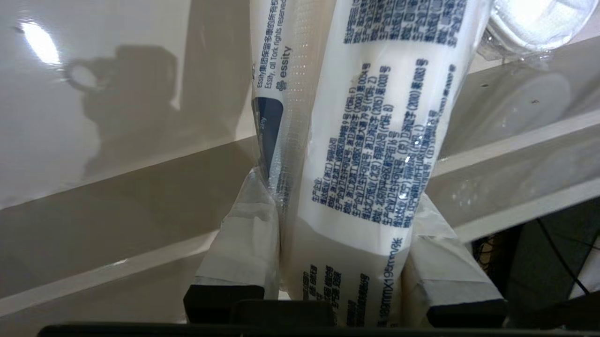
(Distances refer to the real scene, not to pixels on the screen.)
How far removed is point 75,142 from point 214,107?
0.148 meters

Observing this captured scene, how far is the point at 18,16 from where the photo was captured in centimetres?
26.1

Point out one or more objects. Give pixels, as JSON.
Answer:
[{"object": "pack", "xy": [370, 140]}]

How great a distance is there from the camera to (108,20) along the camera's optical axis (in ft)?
0.915

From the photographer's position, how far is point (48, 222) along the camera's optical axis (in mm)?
347

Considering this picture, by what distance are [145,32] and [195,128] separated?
0.105 meters

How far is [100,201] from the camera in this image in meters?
0.351

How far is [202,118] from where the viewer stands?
343mm

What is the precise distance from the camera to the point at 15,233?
345 millimetres

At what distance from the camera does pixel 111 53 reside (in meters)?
0.291

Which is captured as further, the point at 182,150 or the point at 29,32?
the point at 182,150

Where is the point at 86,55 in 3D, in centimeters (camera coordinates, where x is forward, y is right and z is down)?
(28.6, -20.1, -11.0)

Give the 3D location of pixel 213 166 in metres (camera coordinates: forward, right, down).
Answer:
(0.364, -0.103, -0.007)

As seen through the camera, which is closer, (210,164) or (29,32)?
(29,32)

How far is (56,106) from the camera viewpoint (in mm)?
299

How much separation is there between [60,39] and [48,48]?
0.014 m

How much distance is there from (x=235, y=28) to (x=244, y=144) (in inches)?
4.98
